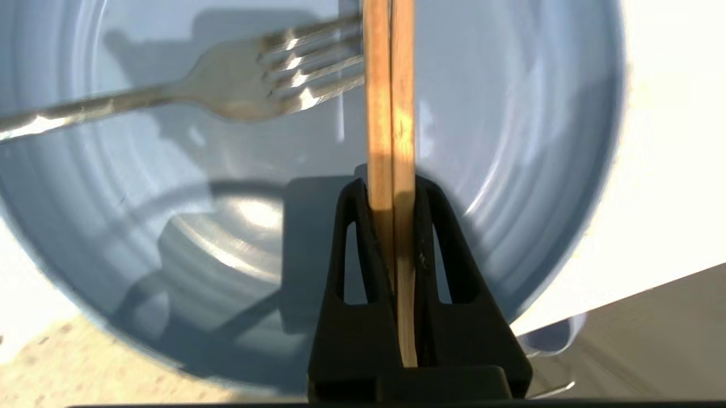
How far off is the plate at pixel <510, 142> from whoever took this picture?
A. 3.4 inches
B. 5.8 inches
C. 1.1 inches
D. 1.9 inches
B
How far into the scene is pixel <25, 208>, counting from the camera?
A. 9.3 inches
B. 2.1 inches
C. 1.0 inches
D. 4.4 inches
D
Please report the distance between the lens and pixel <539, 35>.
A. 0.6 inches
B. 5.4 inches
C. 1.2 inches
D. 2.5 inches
B
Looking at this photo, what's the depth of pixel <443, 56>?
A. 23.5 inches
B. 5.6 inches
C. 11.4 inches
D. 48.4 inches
B
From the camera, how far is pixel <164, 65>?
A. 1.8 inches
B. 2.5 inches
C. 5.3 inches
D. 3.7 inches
C
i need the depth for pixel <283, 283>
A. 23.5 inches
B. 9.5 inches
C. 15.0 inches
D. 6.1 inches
D
